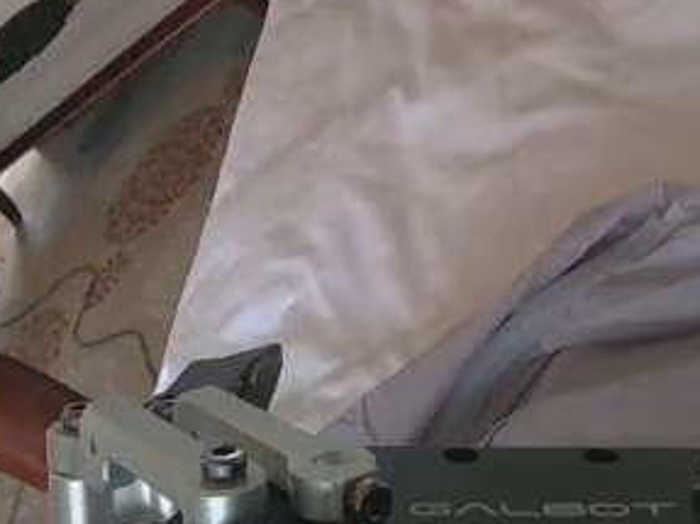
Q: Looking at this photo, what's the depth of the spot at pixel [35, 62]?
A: ~387.0 centimetres
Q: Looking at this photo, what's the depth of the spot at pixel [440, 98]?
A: ~79.0 centimetres
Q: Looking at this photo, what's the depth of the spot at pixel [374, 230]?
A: ~76.3 centimetres
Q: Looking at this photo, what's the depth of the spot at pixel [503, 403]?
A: ~52.0 centimetres
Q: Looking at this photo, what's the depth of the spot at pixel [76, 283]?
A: ~318.1 centimetres
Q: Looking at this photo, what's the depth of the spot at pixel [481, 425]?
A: ~52.5 centimetres
